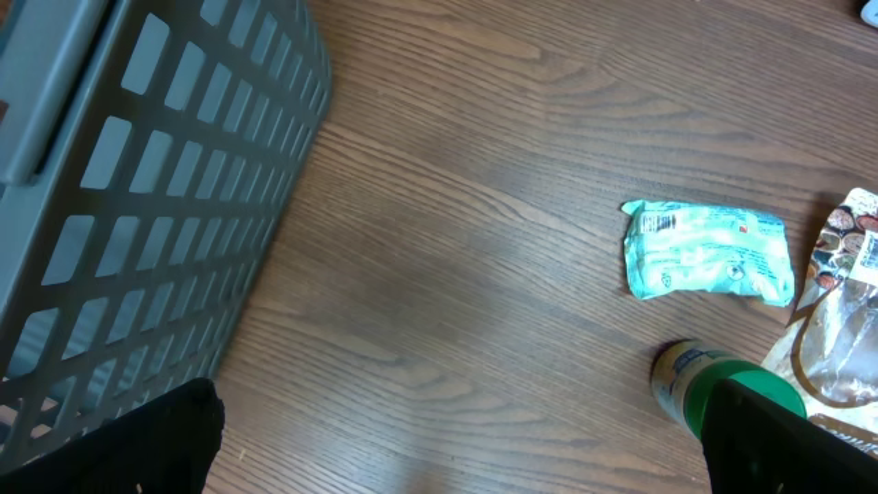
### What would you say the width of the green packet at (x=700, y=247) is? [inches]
2.6in.

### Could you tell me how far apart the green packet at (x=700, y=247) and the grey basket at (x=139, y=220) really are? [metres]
0.359m.

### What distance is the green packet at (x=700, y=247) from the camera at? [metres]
0.339m.

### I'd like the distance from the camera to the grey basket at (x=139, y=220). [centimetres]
18.1cm.

